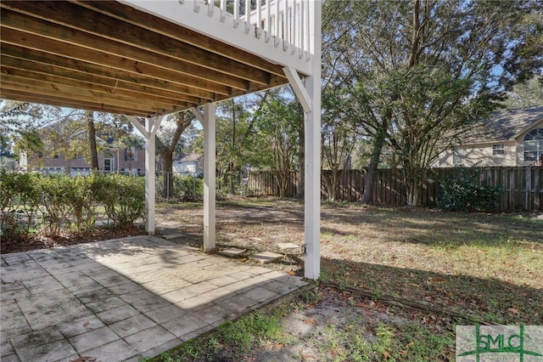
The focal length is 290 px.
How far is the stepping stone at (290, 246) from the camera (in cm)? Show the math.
Edge pixels: (277, 246), (299, 245)
Real size ≈ 37.7 cm
Size in the image = √((299 - 277)² + (246 - 245)²) = 22 px
Depth = focal length × real size / size in the image = 290 × 37.7 / 22 = 497.0 cm
